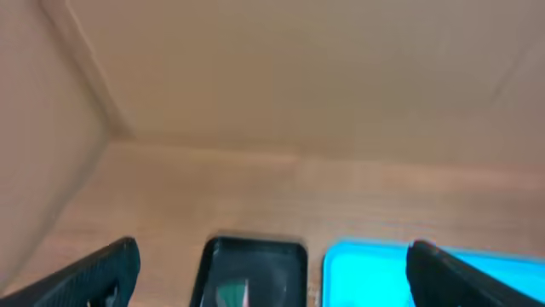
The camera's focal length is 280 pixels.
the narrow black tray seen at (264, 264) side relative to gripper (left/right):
left
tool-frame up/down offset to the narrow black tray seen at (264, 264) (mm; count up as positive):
-335
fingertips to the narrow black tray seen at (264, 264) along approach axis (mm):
298
